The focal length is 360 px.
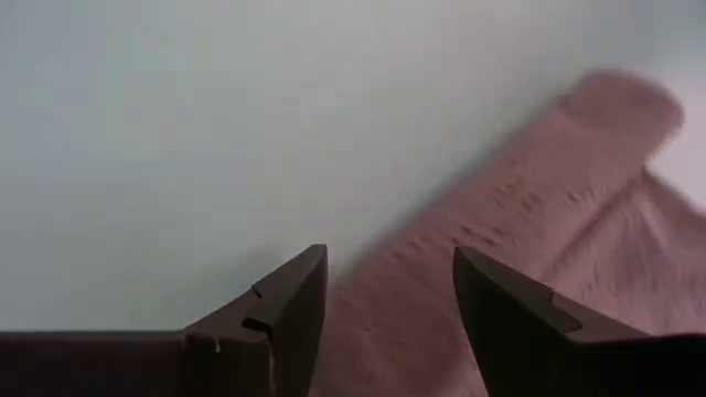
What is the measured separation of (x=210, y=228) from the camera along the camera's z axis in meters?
0.15

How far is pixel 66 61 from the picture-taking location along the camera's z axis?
14.6cm

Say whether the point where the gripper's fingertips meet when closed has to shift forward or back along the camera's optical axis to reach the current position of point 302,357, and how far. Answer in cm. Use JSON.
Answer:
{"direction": "back", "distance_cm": 3.3}

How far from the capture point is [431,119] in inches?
8.64

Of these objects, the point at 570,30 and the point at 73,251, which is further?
the point at 570,30

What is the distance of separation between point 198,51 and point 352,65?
83 mm

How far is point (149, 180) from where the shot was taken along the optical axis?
14.5cm

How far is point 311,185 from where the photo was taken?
173mm

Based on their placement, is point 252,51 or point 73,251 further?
point 252,51

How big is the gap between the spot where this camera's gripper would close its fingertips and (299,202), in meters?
0.07

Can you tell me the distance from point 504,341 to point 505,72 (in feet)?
0.79

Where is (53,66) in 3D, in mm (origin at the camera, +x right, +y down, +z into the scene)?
(-122, -54, 144)

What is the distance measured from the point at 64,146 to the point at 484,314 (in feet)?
0.52

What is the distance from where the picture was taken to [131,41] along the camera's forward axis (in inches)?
6.29

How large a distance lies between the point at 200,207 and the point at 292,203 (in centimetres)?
4.0

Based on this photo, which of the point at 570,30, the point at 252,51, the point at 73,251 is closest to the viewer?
the point at 73,251

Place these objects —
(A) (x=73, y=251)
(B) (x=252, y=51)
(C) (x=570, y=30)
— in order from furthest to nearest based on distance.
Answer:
(C) (x=570, y=30) > (B) (x=252, y=51) > (A) (x=73, y=251)

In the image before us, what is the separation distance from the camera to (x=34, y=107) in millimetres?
137

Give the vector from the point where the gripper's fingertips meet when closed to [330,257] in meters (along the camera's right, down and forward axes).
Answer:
(-0.021, 0.008, 0.057)

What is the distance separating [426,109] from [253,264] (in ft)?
0.46

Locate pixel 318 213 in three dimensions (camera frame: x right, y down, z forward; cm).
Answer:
(-1.7, 0.7, 17.0)

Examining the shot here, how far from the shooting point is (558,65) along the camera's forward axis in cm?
27.8

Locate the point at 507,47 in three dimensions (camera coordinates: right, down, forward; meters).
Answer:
(0.119, -0.117, 0.274)

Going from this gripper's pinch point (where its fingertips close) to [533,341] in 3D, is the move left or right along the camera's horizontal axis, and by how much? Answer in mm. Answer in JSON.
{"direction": "right", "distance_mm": 23}

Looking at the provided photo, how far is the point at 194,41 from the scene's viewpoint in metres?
0.17

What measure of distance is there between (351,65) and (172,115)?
10.2 centimetres
